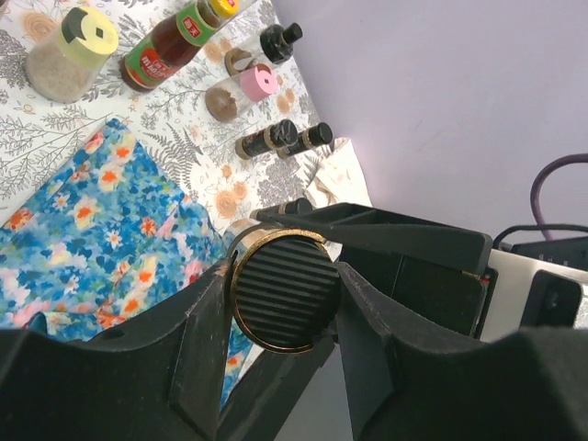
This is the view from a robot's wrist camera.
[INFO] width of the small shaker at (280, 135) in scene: 1.4 inches.
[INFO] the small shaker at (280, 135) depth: 21.7 inches.
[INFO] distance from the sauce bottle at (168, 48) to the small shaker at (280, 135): 7.8 inches.
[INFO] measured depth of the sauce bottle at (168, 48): 16.4 inches.
